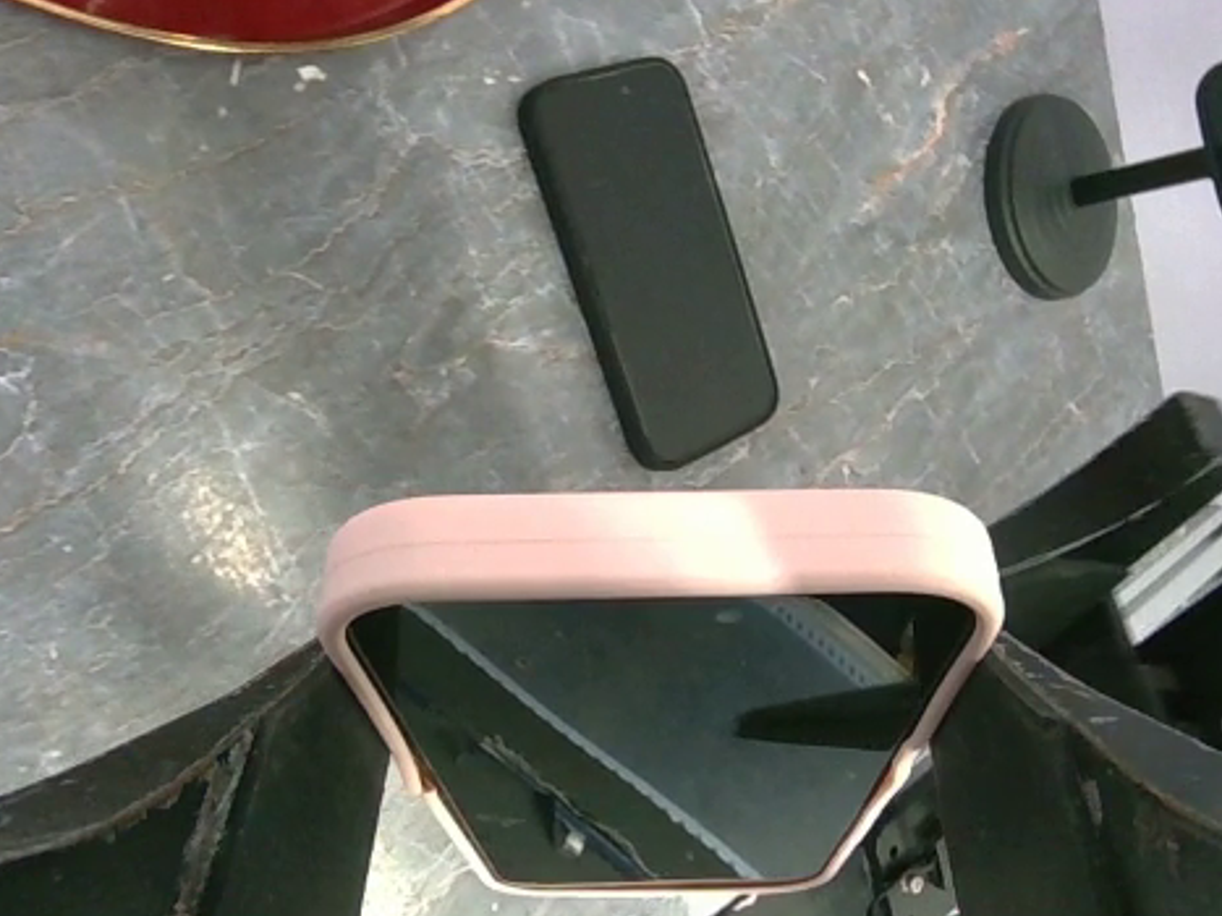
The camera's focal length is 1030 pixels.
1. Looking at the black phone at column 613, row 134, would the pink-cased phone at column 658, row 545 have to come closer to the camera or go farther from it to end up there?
farther
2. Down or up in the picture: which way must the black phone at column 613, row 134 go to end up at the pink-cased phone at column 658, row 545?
down
